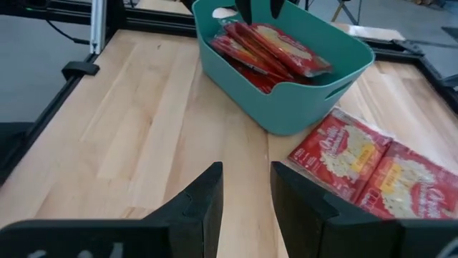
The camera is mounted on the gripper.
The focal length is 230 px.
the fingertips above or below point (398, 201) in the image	Above
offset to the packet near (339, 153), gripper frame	Right 157 mm, down 96 mm and forward 216 mm
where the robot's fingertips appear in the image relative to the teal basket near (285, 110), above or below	Below
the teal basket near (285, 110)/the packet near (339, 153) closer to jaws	The teal basket
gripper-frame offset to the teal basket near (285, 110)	Right 69 mm, down 30 mm and forward 211 mm
